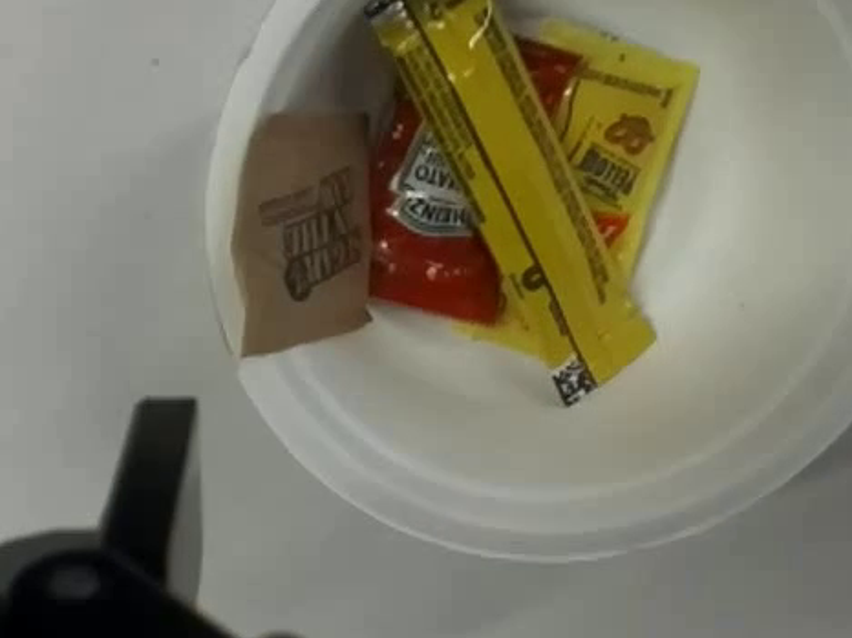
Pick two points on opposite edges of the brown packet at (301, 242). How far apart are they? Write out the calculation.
Real span: about 4.9 cm
Opposite edges: (301, 110), (301, 344)
Span in the image = 344 - 110 = 234 px
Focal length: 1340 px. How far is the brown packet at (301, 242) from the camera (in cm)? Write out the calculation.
Distance from the camera = focal length * real span / span in the image = 1340 * 4.9 / 234 = 28.1 cm
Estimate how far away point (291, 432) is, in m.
0.275
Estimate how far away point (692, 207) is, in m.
0.326
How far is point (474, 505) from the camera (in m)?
0.281
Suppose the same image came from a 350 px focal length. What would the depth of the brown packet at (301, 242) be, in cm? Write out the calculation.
Distance from the camera = focal length * real span / span in the image = 350 * 4.9 / 234 = 7.3 cm
